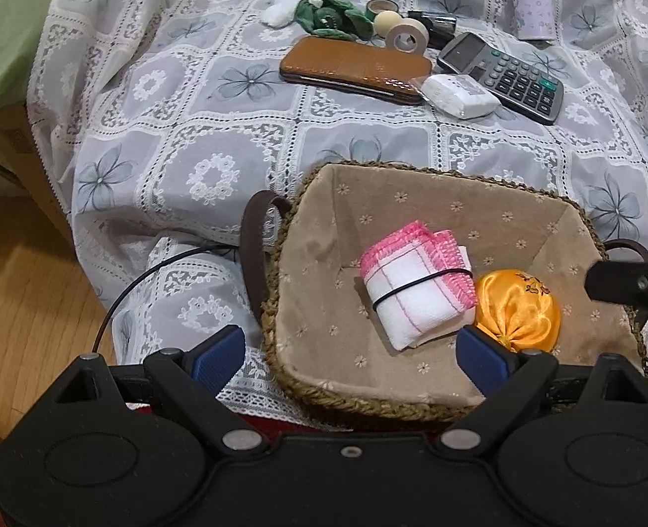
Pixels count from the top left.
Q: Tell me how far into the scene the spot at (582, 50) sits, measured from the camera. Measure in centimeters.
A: 40.3 centimeters.
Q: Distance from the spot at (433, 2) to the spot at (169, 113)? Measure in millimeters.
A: 431 millimeters.
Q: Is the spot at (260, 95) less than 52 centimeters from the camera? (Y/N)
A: Y.
